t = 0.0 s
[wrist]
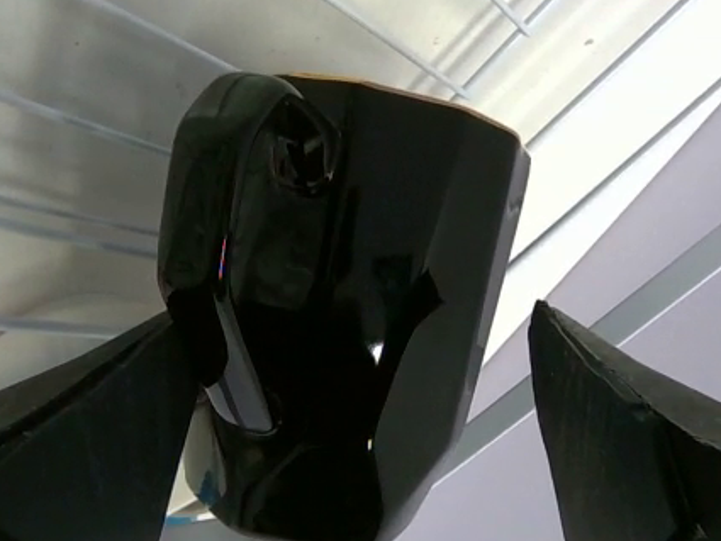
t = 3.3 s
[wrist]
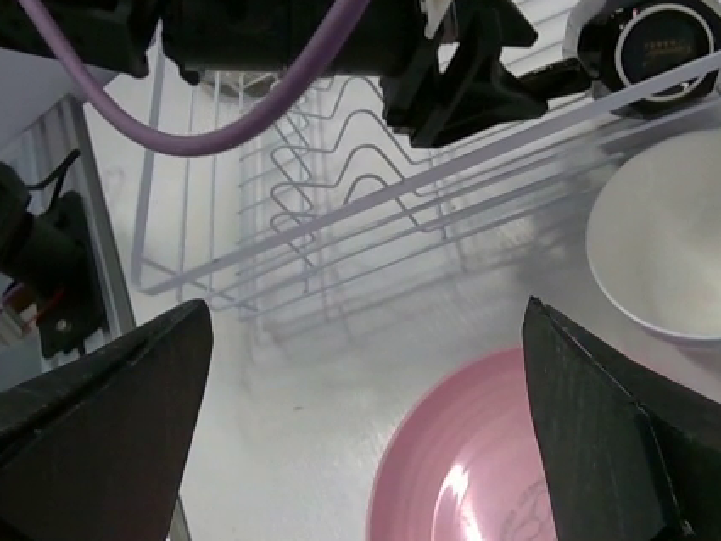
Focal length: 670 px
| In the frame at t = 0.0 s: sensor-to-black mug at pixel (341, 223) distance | 5.7in. |
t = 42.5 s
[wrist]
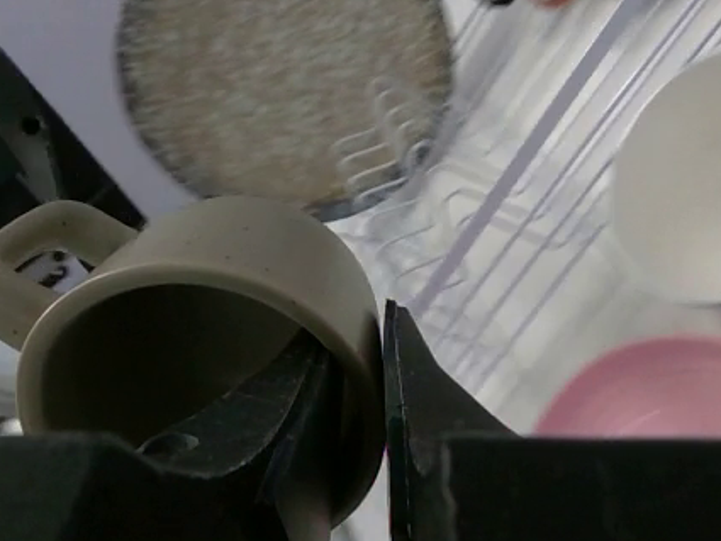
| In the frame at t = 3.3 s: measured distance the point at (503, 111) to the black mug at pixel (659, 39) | 3.4in. |
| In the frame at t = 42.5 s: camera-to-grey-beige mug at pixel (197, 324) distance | 6.2in. |
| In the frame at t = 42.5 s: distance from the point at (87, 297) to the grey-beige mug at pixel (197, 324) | 1.9in. |
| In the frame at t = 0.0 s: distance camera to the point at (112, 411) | 4.1in. |
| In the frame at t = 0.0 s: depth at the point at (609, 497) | 3.7in. |
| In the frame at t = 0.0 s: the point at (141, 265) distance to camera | 10.2in. |
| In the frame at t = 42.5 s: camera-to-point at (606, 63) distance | 17.4in. |
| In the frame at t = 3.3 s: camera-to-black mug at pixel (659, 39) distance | 12.9in. |
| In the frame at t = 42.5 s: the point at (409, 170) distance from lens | 23.1in. |
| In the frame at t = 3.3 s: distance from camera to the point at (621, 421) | 3.3in. |
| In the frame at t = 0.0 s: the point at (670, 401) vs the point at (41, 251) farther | The point at (41, 251). |
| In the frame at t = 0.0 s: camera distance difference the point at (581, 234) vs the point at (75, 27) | 9.9in. |
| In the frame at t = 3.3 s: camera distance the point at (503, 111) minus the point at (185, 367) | 9.0in. |
